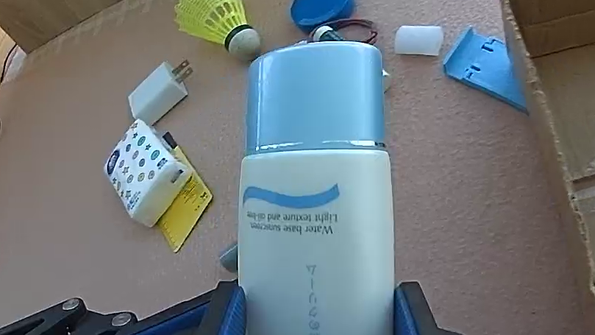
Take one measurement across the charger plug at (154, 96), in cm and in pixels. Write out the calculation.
True span ≈ 6.6 cm
Edge pixels: (131, 116), (190, 65)
Apparent span = √((190 - 131)² + (116 - 65)²) = 78 px
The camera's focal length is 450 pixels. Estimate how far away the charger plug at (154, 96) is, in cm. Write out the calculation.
Depth = focal length · true span / apparent span = 450 · 6.6 / 78 = 38.1 cm
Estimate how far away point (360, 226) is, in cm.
11.1
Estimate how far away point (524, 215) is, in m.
0.217
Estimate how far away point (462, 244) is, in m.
0.226
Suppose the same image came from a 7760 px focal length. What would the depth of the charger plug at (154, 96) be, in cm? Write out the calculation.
Depth = focal length · true span / apparent span = 7760 · 6.6 / 78 = 656.6 cm
